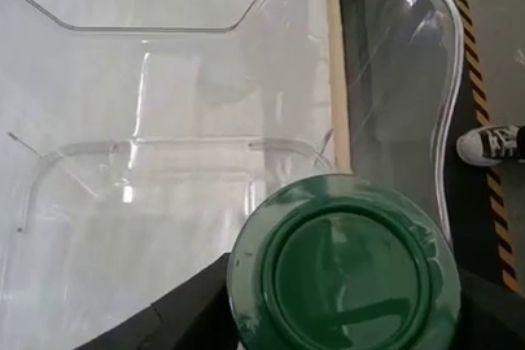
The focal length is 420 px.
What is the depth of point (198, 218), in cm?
19.5
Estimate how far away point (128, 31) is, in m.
0.217
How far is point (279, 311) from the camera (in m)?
0.075
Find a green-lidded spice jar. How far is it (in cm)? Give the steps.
Pixel: (348, 284)
Opposite edges: (237, 326), (451, 255)
Size in pixels = sqrt((451 - 237)**2 + (326 - 255)**2) = 225 px
Physical size ~ 4.3 cm
Distance = focal length * physical size / size in pixels = 420 * 4.3 / 225 = 8.0 cm
